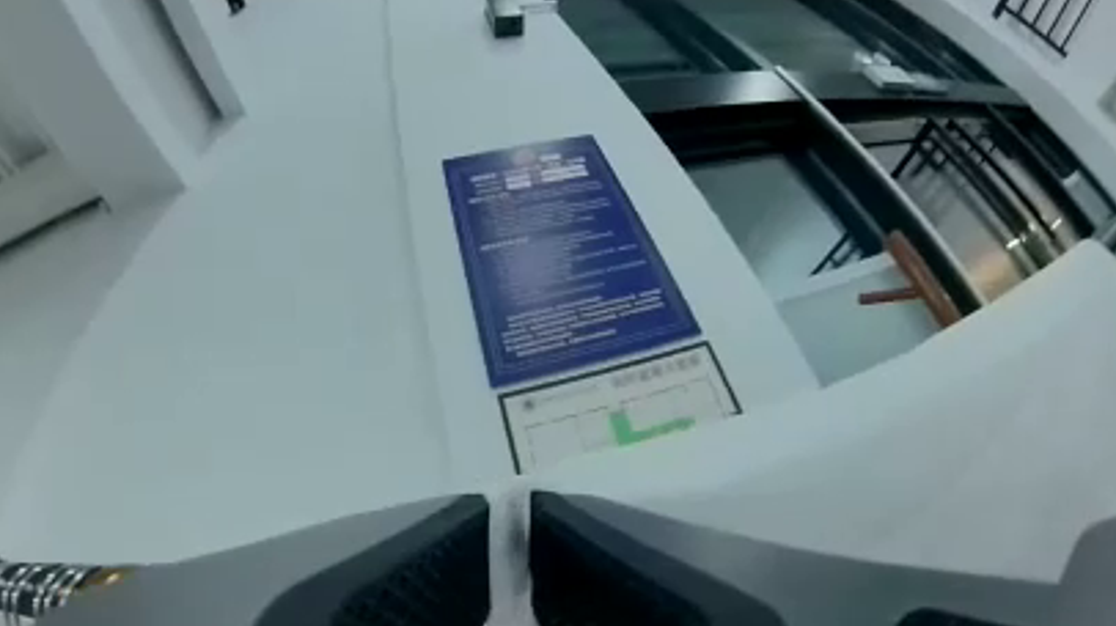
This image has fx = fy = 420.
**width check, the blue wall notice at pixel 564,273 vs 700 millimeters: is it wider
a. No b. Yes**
a.

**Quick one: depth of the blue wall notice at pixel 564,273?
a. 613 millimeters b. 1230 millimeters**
a.

